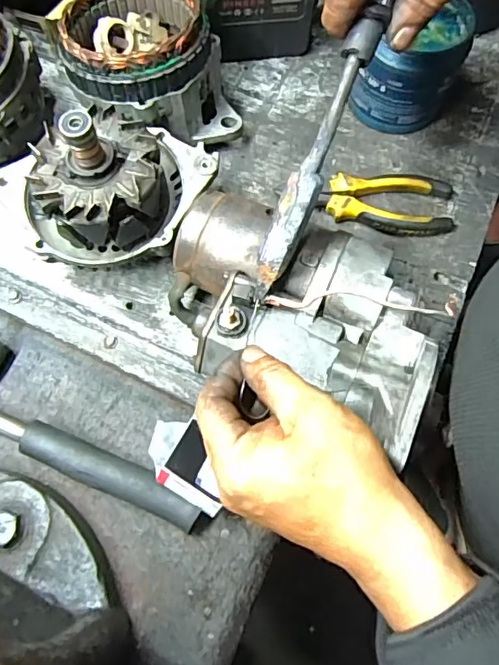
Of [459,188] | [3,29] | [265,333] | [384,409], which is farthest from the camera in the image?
[459,188]

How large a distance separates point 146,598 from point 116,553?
39 mm

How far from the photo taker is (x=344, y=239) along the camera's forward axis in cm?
37.1

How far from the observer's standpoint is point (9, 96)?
1.342 ft

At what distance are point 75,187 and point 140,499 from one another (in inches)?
9.68

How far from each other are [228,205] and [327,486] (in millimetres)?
217

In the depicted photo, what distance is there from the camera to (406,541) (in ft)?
0.873

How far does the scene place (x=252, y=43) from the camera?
0.503m

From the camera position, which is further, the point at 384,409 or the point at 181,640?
the point at 181,640

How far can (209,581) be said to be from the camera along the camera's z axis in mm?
414

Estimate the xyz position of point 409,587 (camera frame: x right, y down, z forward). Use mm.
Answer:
(73, 116, 264)

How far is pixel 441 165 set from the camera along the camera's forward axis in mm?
491

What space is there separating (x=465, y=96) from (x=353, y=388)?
1.190 feet

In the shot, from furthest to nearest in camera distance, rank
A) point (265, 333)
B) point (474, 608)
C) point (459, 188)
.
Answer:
point (459, 188), point (265, 333), point (474, 608)

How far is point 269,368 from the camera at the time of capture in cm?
30.5

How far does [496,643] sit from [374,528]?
0.210ft

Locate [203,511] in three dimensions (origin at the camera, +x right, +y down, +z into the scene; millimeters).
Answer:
(-36, 129, 401)

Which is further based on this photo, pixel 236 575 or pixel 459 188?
pixel 459 188

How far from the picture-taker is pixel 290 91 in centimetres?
51.3

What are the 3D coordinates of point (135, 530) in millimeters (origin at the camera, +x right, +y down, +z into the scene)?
(-91, 151, 423)

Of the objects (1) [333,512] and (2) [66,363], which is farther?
(2) [66,363]

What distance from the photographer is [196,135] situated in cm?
46.8

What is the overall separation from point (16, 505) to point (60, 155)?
0.267m
